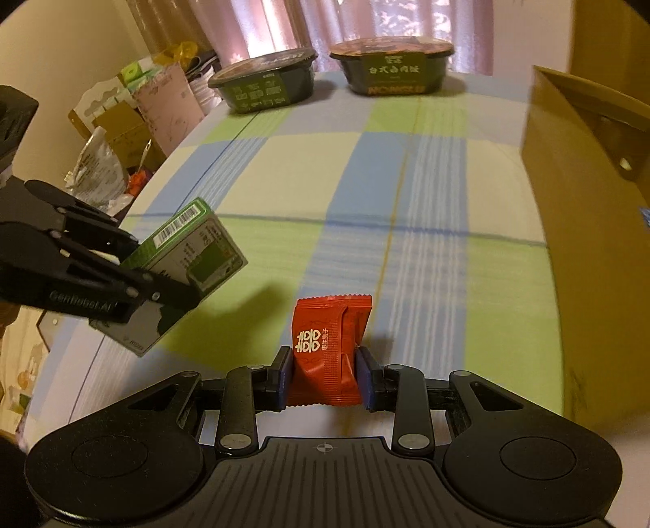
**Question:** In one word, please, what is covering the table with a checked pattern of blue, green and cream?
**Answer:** Tablecloth

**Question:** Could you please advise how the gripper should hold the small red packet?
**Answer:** Grip it gently by its sides so that the wrapper isn't crushed or torn.

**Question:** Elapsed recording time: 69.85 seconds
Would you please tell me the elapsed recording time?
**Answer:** 69.85 seconds

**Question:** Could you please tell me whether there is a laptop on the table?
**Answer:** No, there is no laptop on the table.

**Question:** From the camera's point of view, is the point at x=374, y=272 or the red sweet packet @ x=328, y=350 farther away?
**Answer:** the point at x=374, y=272

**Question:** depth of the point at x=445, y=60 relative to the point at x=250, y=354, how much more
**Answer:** 11.8 cm

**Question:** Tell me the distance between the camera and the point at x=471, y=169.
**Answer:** 30.5 cm

